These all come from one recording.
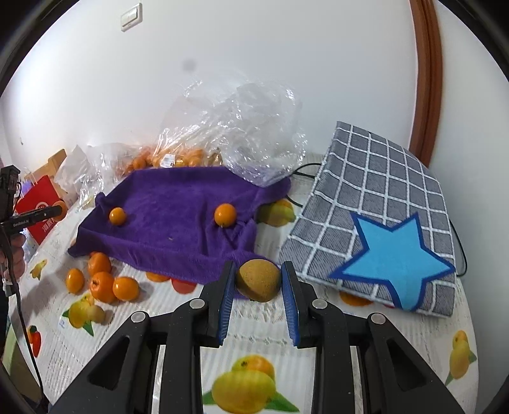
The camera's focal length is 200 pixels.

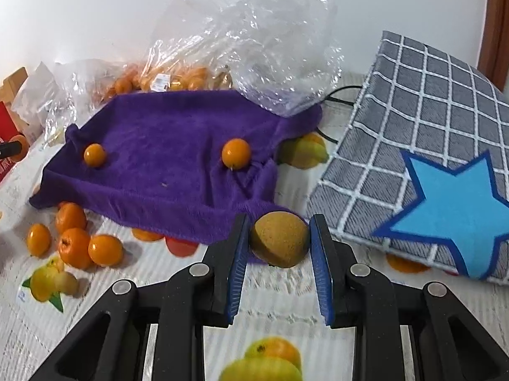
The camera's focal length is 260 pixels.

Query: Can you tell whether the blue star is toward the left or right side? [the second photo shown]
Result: Right.
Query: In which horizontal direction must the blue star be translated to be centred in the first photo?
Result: Left.
